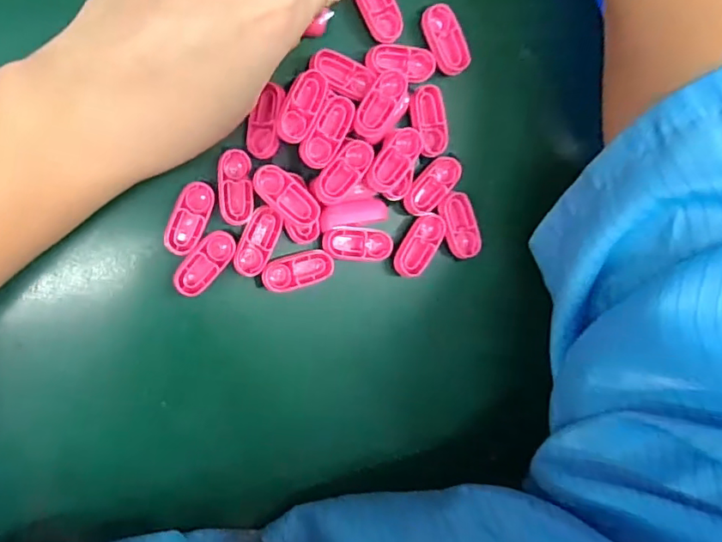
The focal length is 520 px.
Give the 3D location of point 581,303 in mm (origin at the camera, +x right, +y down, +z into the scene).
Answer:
(93, 14, 251)

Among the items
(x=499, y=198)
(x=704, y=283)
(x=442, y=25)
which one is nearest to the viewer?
(x=704, y=283)

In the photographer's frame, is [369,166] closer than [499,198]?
Yes

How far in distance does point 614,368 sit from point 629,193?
7.0 centimetres

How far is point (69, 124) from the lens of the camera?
0.150 metres

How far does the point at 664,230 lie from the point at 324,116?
5.67 inches

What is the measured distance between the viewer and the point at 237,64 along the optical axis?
0.173 metres

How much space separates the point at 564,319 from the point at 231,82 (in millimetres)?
182

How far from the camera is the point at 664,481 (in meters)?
0.207

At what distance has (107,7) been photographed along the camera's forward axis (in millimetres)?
158

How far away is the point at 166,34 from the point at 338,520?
211 mm

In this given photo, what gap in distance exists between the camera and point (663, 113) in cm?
22.3

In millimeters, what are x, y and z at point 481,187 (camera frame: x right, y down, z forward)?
(65, -48, 313)

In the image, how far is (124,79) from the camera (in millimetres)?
156

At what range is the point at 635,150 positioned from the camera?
230 millimetres

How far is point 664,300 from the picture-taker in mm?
212

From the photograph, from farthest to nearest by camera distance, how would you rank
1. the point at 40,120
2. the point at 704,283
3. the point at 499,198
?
1. the point at 499,198
2. the point at 704,283
3. the point at 40,120

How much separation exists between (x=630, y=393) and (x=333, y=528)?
0.436 feet

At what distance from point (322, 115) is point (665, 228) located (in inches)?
5.72

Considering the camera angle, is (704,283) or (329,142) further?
(329,142)

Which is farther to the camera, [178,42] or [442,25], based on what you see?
[442,25]

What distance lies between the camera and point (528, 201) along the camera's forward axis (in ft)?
0.983

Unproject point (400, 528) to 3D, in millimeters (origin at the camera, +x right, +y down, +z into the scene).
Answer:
(14, 106, 226)
